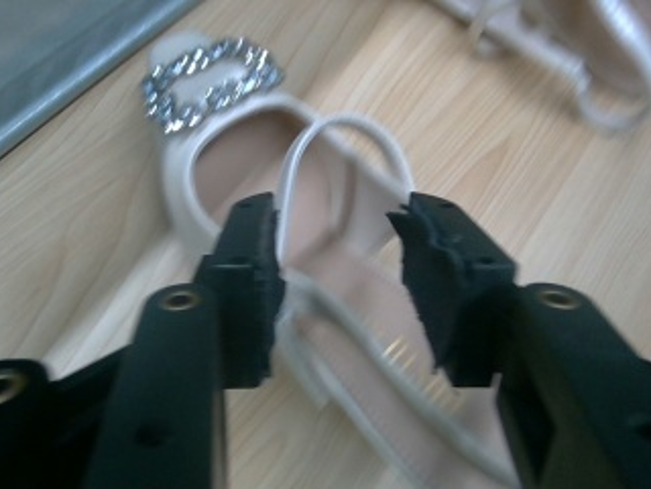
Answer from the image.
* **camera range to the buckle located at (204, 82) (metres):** 0.186
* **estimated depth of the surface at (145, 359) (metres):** 0.062
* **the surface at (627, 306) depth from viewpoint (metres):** 0.230
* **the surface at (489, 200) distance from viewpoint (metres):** 0.238
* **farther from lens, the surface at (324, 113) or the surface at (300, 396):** surface at (324, 113)
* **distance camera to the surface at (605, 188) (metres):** 0.253
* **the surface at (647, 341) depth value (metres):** 0.225
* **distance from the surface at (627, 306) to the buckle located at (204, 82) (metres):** 0.234
